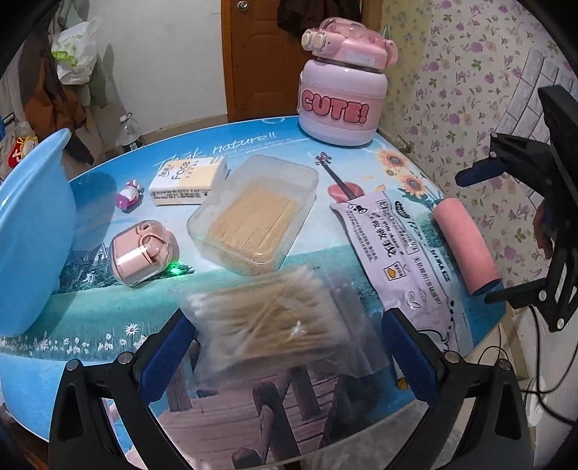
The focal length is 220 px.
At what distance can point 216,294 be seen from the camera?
112 millimetres

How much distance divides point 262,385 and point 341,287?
0.251ft

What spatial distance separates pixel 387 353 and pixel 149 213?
0.22 metres

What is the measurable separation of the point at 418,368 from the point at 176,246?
0.17m

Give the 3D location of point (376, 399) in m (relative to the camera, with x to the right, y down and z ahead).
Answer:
(0.049, 0.086, 0.095)

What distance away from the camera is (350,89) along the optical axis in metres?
0.18

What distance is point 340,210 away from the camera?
173 millimetres

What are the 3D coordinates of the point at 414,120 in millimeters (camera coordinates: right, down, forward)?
(739, -729, 1004)

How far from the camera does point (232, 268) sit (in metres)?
0.14

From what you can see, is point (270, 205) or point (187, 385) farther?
point (270, 205)

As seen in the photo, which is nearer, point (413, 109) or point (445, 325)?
point (445, 325)

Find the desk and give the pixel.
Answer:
[90, 322]

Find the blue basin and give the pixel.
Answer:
(33, 231)

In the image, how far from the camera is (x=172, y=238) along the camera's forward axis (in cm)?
15.6

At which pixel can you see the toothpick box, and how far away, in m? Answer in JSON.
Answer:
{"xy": [253, 213], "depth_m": 0.155}

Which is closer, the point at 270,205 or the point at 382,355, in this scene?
the point at 382,355

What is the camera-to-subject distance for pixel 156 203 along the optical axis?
17.5cm

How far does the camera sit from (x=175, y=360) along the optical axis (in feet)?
0.26

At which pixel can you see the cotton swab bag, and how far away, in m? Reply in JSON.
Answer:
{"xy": [275, 318], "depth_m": 0.107}

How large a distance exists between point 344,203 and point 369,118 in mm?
120

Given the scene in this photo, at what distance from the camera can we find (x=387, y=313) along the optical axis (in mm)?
104
